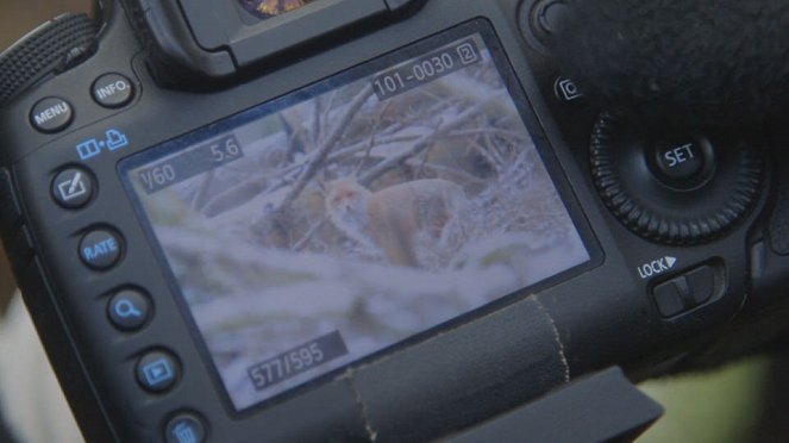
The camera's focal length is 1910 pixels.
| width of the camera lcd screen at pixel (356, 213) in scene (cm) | 6.7 |
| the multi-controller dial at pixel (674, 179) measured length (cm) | 3.0 |
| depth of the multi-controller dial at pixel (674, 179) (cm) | 34.4 |
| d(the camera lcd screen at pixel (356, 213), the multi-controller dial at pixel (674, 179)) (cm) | 5.9 |
